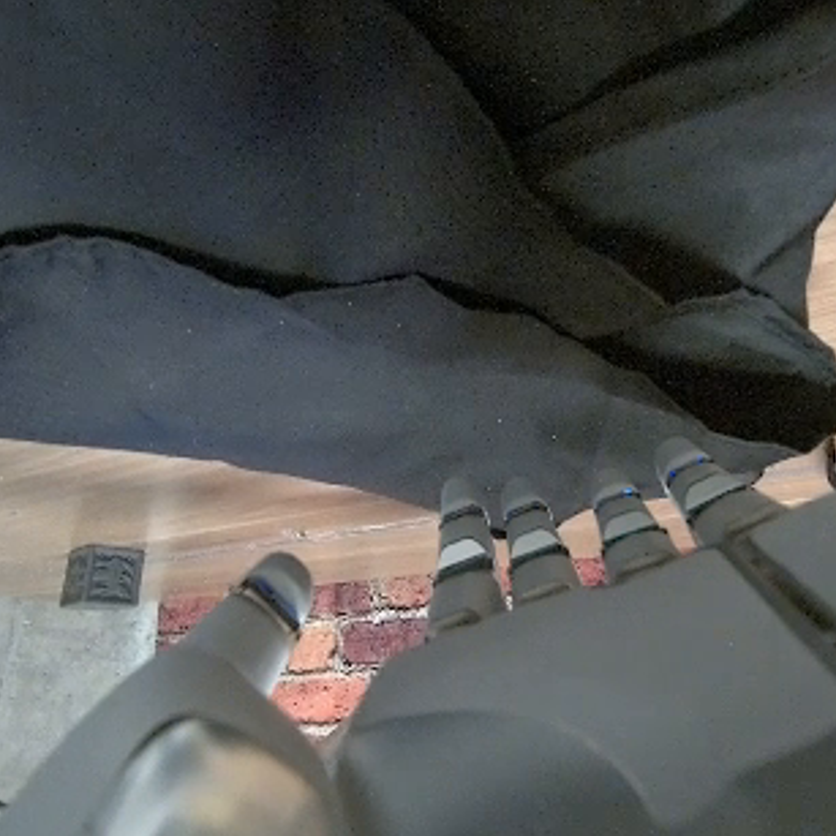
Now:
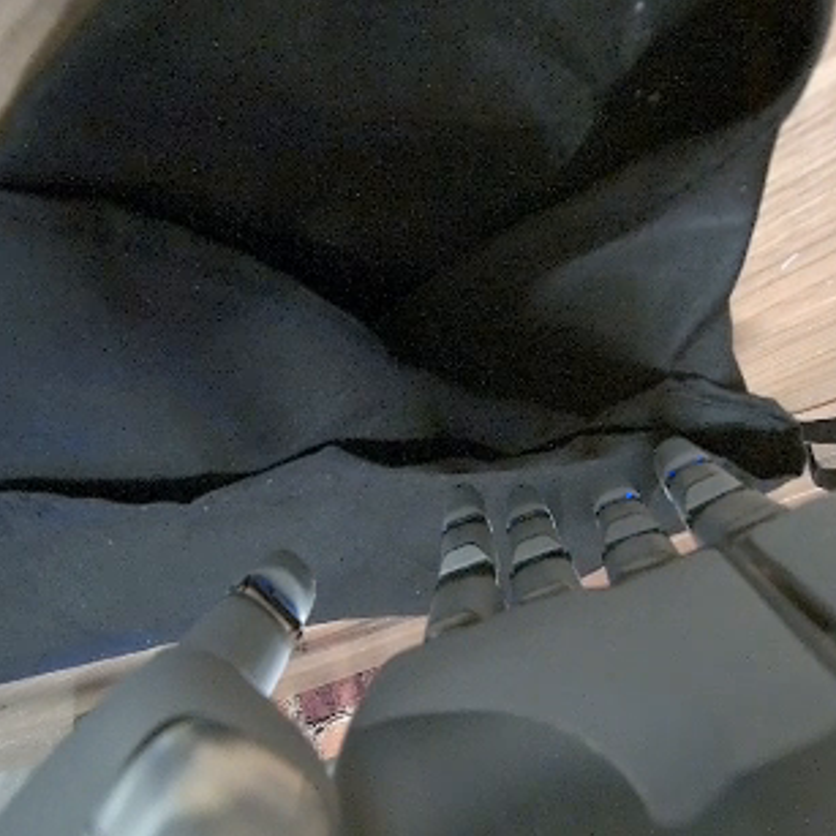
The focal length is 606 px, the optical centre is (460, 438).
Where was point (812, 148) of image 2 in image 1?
out of view
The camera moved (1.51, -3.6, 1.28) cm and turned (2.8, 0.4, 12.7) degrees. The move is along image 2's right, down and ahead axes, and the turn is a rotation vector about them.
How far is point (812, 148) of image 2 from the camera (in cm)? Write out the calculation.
Same point in image 1: out of view, so can't triangulate
Depth by eye: about 14.1 cm
